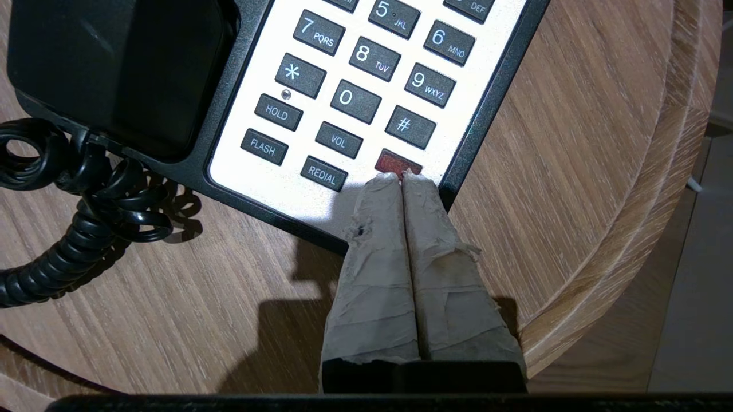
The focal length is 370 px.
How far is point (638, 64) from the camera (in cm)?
17.2
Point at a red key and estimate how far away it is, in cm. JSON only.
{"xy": [397, 162], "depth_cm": 12.7}
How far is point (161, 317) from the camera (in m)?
0.155
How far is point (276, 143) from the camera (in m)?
0.124
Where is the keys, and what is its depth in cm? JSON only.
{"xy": [353, 90], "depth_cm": 12.2}
